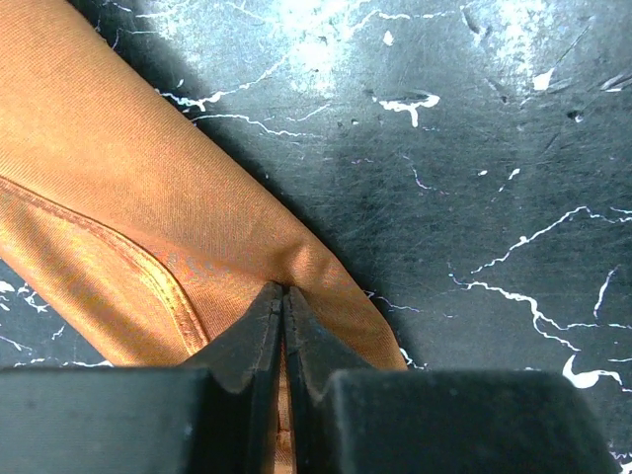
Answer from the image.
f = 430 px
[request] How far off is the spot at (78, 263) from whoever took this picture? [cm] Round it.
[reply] Maybe 15 cm.
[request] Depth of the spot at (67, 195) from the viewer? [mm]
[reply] About 137 mm from the camera.
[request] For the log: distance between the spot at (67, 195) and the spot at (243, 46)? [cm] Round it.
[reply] Looks like 8 cm.
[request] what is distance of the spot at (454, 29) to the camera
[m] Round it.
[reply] It's 0.12 m away.
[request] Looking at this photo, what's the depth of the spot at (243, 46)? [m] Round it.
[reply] 0.13 m from the camera.
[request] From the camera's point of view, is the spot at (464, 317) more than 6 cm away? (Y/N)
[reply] Y
